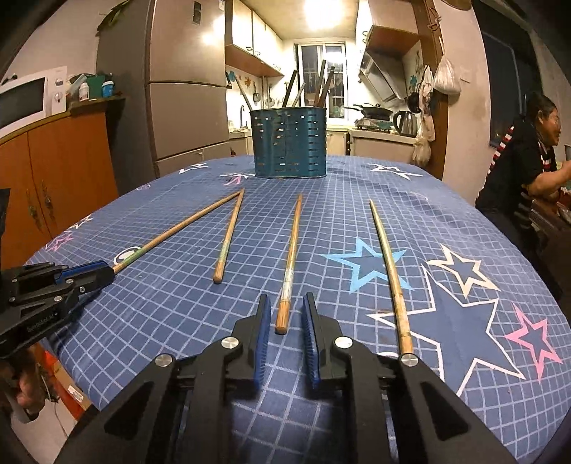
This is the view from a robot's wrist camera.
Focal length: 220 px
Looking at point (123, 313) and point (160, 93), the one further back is point (160, 93).
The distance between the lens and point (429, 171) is 1172 mm.
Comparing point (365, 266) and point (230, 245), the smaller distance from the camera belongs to point (365, 266).
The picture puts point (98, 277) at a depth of 138 mm.
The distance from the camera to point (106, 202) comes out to 750 mm.
